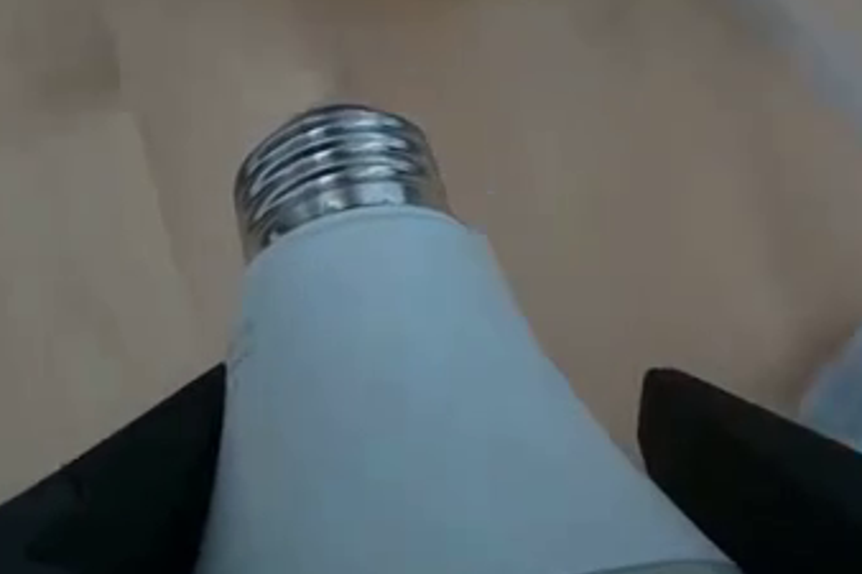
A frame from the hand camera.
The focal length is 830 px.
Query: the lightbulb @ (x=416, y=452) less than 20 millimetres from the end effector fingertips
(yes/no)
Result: No.
